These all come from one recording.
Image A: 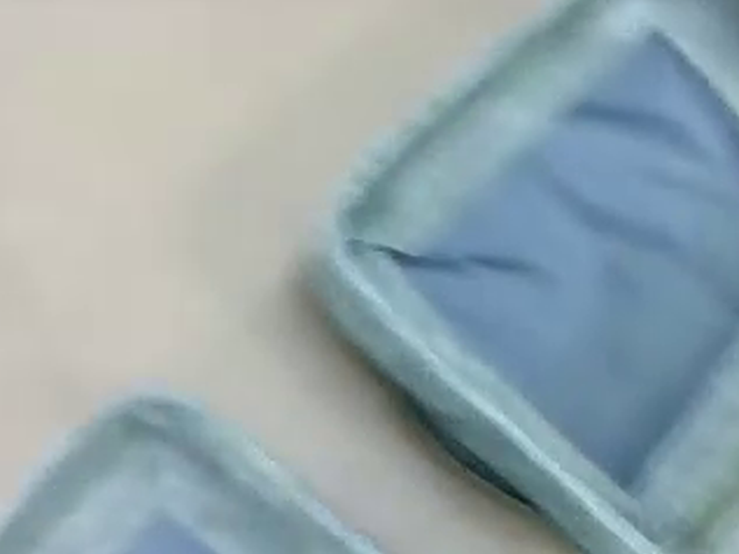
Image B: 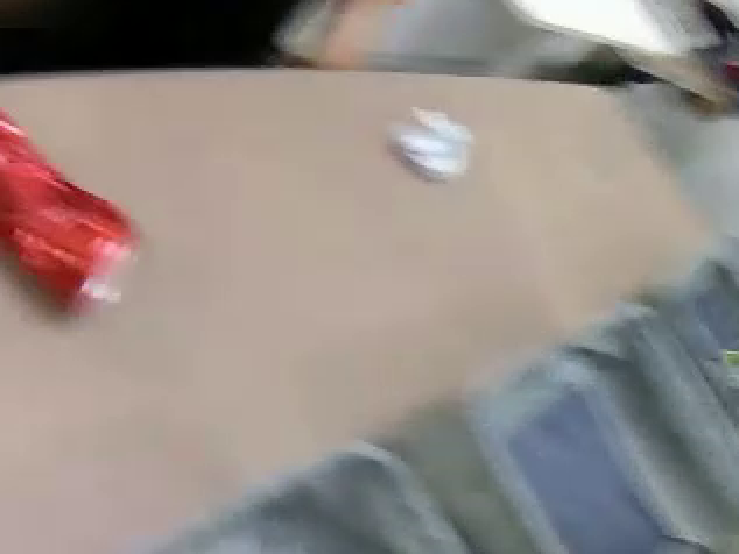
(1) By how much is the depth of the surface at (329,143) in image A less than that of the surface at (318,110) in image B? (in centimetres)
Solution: 24.8cm.
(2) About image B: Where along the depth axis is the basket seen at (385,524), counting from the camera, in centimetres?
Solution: 38.7cm.
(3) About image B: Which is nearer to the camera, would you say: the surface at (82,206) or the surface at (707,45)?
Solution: The surface at (82,206).
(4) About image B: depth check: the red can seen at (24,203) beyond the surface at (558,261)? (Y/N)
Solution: N.
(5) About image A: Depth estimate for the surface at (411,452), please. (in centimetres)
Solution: 37.5cm.
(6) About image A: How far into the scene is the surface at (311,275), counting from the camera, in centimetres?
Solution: 39.2cm.
